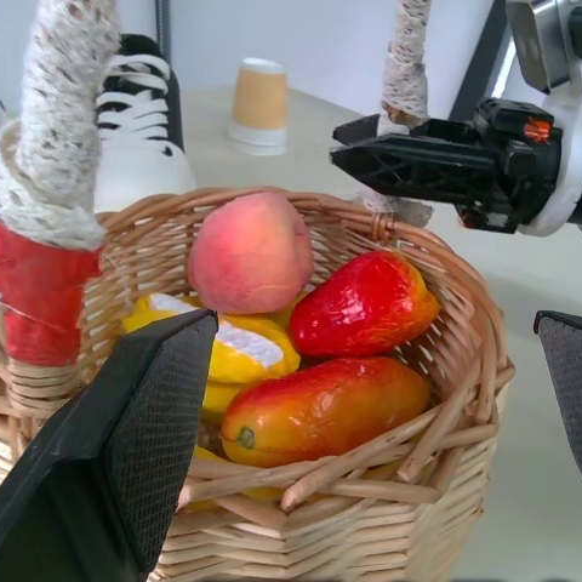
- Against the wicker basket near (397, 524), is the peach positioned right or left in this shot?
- Left
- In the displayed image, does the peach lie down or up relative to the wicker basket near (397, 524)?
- Up
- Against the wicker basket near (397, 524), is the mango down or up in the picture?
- Up
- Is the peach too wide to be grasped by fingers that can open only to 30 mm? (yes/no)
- Yes
